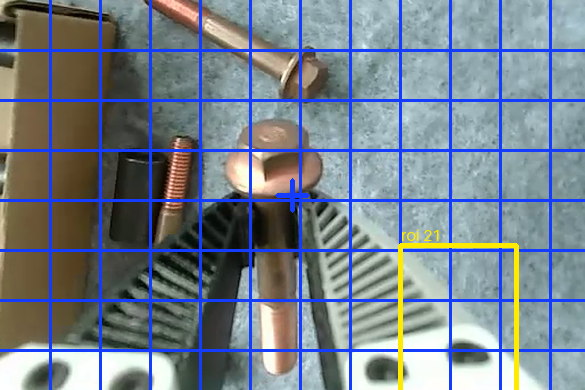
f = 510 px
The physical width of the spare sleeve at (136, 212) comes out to 18 millimeters.
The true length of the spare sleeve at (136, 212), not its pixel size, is 37 millimeters.
